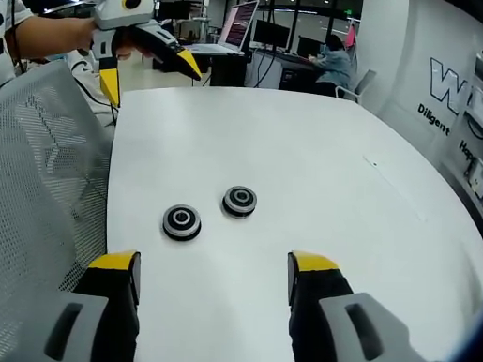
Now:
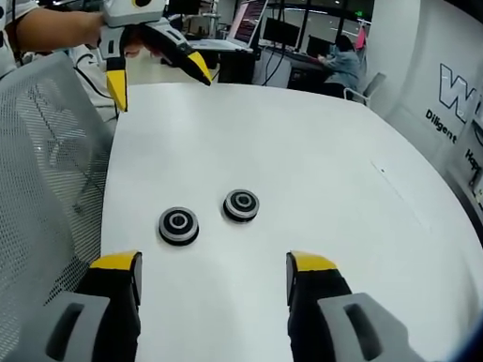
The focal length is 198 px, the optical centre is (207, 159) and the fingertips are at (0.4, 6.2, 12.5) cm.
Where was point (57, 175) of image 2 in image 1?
[57, 182]
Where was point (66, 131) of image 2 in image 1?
[64, 138]
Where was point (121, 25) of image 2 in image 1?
[112, 28]
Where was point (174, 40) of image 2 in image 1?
[164, 40]
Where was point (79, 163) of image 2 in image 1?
[79, 168]
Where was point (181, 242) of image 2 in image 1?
[185, 237]
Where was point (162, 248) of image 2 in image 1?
[166, 244]
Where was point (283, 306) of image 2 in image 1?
[284, 305]
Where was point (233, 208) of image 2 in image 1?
[233, 204]
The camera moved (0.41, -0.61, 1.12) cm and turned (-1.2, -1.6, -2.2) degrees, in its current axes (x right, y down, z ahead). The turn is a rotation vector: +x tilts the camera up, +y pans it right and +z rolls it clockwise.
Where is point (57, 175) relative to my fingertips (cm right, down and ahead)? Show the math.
In image 1: (57, 182)
Lens distortion: too large to triangulate
Depth ≈ 20.1 cm
Right of the camera ≈ -19.3 cm
Down from the camera ≈ 2.1 cm
Offset = (right, down, depth) - fingertips = (-19.3, 2.1, 20.1) - (0.4, 6.2, 12.5) = (-19.7, -4.1, 7.6) cm
Would the fingertips close on that exact spot? no
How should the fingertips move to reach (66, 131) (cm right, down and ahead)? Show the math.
In image 1: (64, 138)
Lens distortion: too large to triangulate
Depth ≈ 23.0 cm
Right of the camera ≈ -20.3 cm
Down from the camera ≈ -4.0 cm
Offset = (right, down, depth) - fingertips = (-20.3, -4.0, 23.0) - (0.4, 6.2, 12.5) = (-20.7, -10.2, 10.5) cm
Would the fingertips close on that exact spot? no
